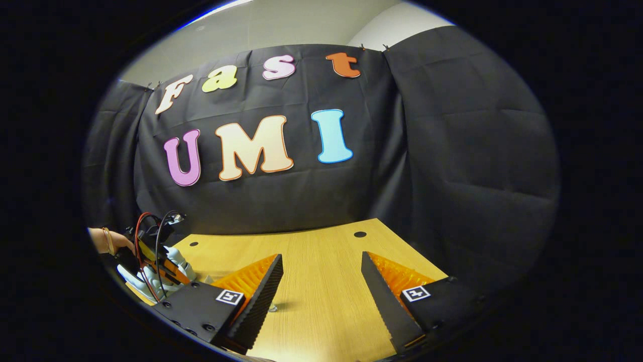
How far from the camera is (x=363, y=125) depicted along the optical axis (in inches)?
30.52

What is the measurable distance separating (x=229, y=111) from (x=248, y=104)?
11.2 centimetres

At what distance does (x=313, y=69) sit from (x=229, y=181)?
2.802ft

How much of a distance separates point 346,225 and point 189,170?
0.879 meters

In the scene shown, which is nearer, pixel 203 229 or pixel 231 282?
pixel 231 282

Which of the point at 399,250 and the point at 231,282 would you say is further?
the point at 399,250

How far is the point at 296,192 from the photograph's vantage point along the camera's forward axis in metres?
0.742

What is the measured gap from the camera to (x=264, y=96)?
0.707 meters

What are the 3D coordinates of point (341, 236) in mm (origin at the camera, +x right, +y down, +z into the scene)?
(88, 245, 678)

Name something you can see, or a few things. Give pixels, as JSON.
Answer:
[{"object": "bare wooden table", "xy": [321, 322]}, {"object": "pale suitcase", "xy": [141, 286]}]

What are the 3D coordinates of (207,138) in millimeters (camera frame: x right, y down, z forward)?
(-579, -283, 641)

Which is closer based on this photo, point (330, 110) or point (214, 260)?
point (214, 260)

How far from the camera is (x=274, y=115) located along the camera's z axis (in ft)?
2.352

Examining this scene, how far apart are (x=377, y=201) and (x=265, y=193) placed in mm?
578

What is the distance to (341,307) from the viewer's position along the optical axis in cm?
28.3

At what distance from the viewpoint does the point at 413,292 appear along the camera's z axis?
0.063m

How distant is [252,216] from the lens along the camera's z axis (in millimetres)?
727

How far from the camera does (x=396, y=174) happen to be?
0.854m
